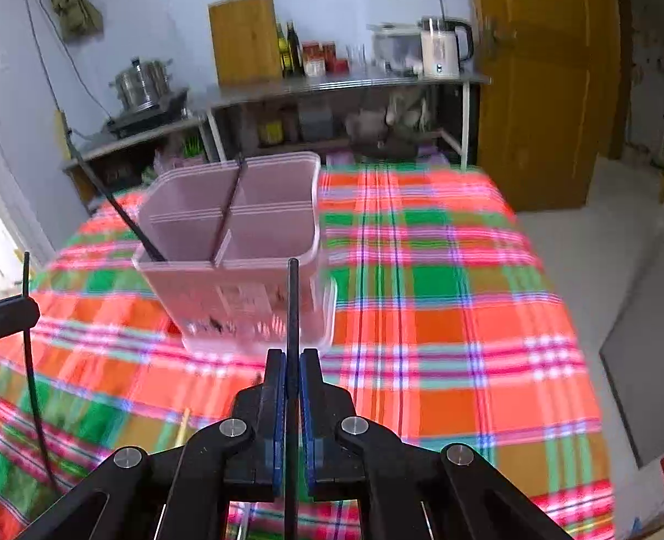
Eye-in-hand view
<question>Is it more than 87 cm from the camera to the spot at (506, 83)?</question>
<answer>Yes</answer>
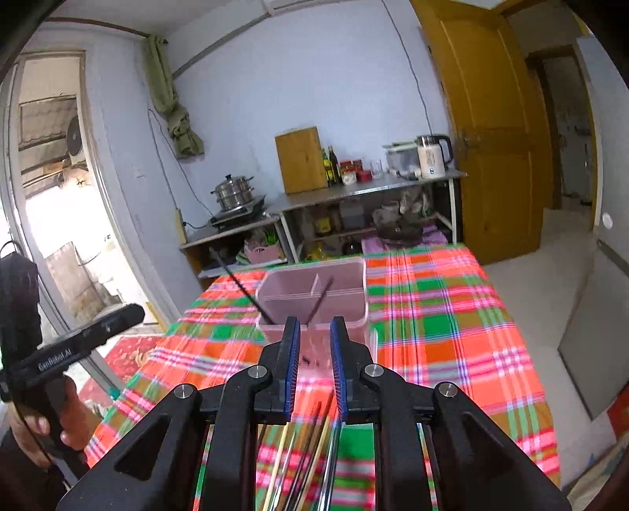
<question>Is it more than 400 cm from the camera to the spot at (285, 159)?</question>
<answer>No</answer>
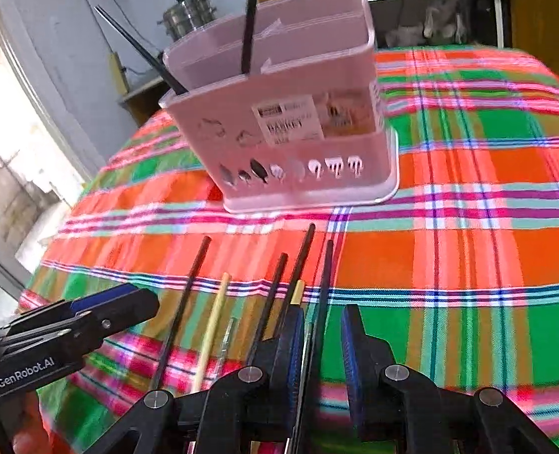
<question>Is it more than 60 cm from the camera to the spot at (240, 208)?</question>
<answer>No</answer>
